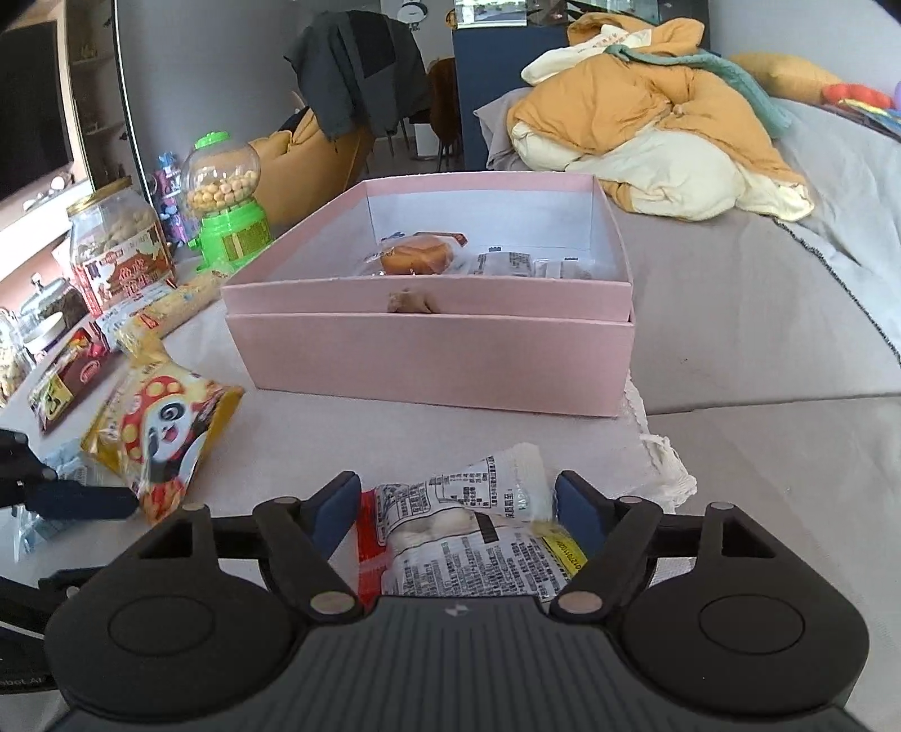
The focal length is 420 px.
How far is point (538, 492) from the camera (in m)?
0.139
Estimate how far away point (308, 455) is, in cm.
18.3
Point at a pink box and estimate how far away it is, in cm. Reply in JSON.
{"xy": [523, 344], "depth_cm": 16.7}
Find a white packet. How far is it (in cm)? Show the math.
Location: (508, 483)
Edge pixels: (375, 506), (547, 480)
Apparent size = √((547 - 375)² + (506 - 480)²) = 174 px
Real size ≈ 6.2 cm
Depth = focal length × real size / apparent size = 420 × 6.2 / 174 = 15.0 cm
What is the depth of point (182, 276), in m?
0.390
